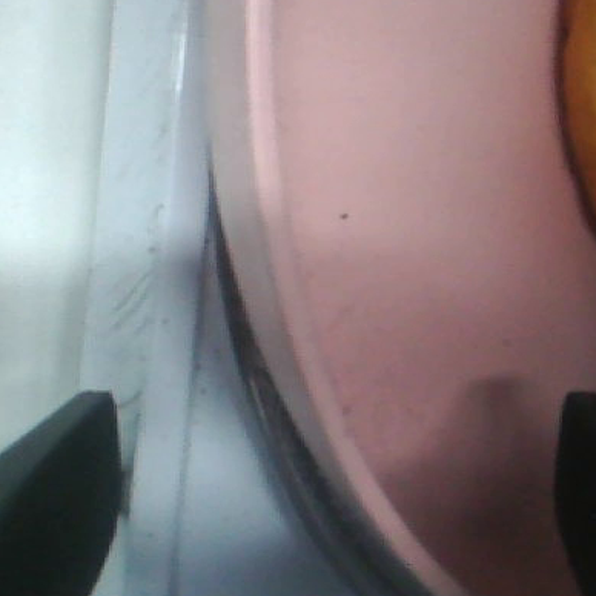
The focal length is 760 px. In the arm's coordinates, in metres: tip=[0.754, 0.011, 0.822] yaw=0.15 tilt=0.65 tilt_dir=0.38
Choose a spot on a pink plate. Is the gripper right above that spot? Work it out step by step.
Pink plate: at (432, 289)
Going straight down, the gripper lands at: (260, 390)
Offset right in the image ≈ 0.033 m
Offset up in the image ≈ 0.016 m
Image right, in the arm's axes = (cos(yaw), sin(yaw)) = (cos(0.15), sin(0.15)) = (0.989, 0.149)
Image up, in the arm's axes = (-sin(yaw), cos(yaw)) = (-0.149, 0.989)
Move = offset right * image right + offset up * image up = 0.033 * (0.989, 0.149) + 0.016 * (-0.149, 0.989) = (0.030, 0.021) m
Goal = tip + move = (0.754, 0.011) + (0.030, 0.021) = (0.784, 0.032) m
Distance to move = sqrt(0.030^2 + 0.021^2) = 0.037 m
Lined up (within 0.02 m)? 0.037 >= 0.02, so no
